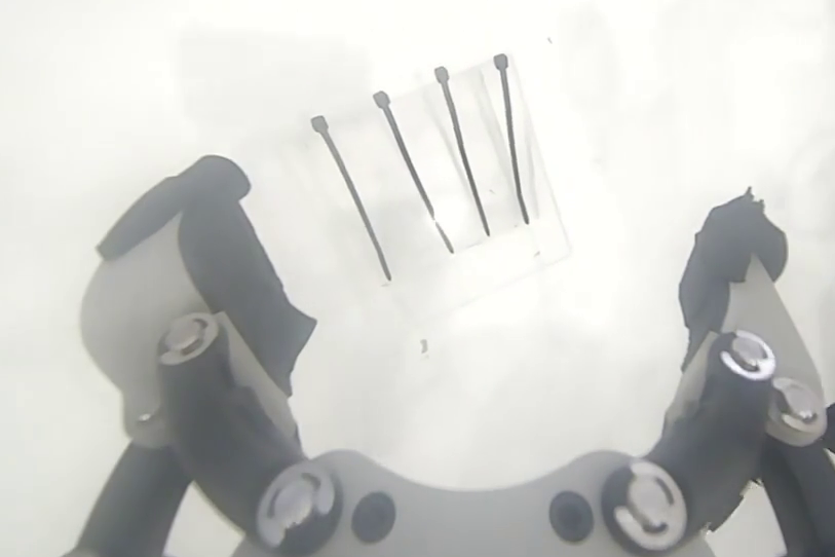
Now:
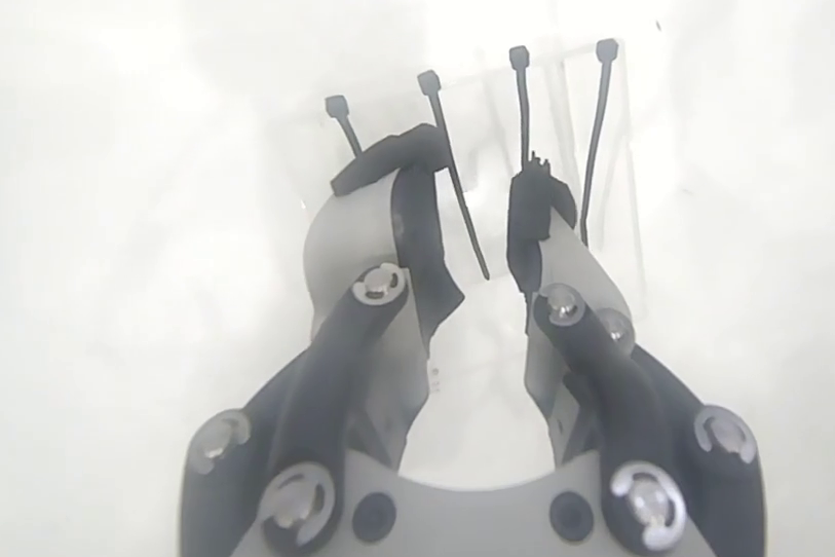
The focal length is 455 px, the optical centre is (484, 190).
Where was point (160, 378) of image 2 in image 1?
hidden
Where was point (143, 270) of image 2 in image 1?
hidden
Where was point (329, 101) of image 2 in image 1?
[313, 121]
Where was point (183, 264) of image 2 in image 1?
hidden
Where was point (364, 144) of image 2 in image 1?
[337, 154]
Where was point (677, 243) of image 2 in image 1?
[596, 202]
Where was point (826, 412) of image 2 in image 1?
hidden
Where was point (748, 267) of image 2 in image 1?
[657, 215]
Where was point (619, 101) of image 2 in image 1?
[528, 97]
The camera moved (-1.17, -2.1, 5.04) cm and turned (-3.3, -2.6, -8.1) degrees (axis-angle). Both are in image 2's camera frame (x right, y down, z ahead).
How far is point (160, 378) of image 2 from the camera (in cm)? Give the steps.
Same point in image 1: hidden, so can't triangulate
Estimated depth ≈ 17.7 cm
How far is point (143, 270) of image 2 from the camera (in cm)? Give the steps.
Same point in image 1: hidden, so can't triangulate
Estimated depth ≈ 16.1 cm
